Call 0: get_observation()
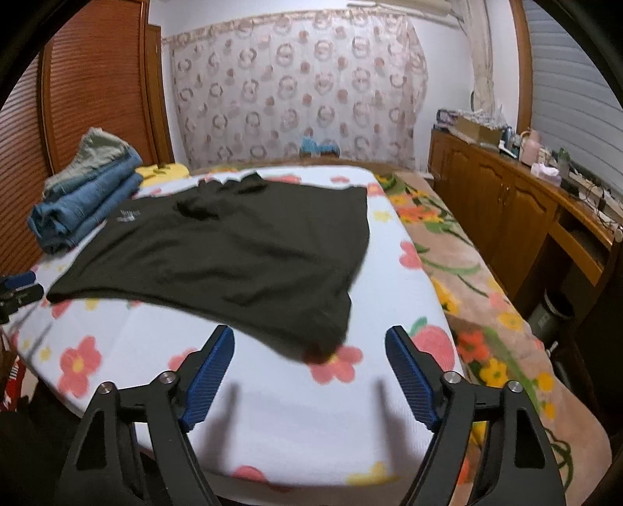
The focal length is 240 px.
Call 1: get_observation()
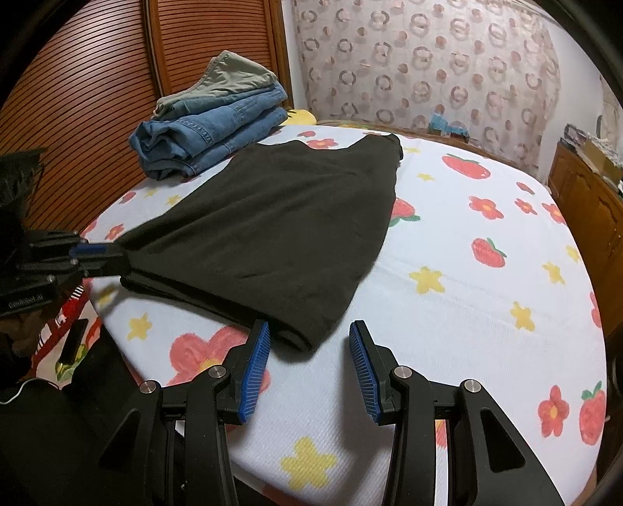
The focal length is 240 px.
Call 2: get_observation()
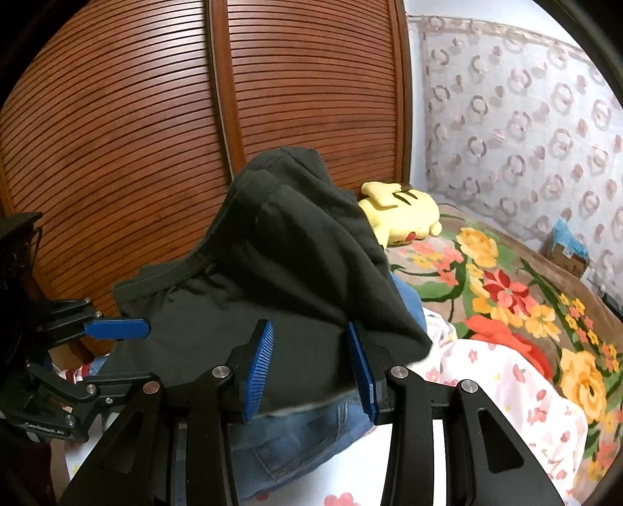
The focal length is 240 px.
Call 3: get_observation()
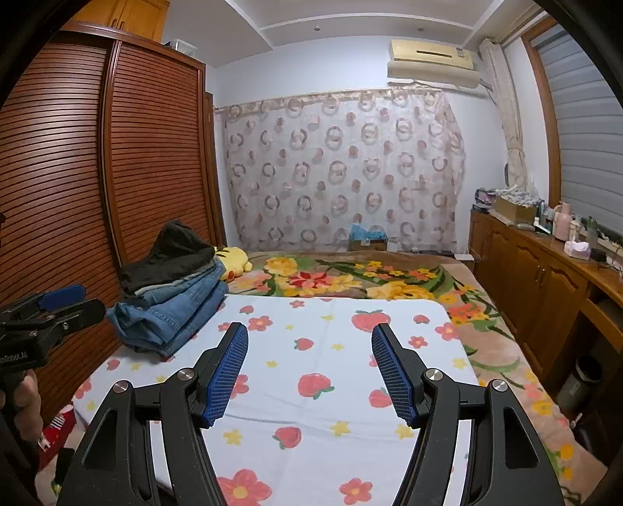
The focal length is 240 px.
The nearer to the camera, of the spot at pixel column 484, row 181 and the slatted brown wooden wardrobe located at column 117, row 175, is the slatted brown wooden wardrobe located at column 117, row 175.
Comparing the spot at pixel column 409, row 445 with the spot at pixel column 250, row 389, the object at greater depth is the spot at pixel column 250, row 389.
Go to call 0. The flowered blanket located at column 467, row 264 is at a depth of 60.4cm.
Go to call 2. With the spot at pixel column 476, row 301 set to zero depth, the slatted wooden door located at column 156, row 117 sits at -14.2cm.
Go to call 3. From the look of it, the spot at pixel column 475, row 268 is 185.1cm from the camera.
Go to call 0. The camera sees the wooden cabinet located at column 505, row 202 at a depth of 99.9cm.
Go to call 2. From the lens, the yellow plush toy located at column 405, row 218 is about 75.7cm away.
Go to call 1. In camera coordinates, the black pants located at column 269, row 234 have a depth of 18.8cm.
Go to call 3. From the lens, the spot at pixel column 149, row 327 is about 35.1cm away.
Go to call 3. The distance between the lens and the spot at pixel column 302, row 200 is 230.0cm.
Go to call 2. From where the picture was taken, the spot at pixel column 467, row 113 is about 129.2cm away.
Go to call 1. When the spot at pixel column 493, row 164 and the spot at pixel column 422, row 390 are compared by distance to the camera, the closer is the spot at pixel column 422, row 390.
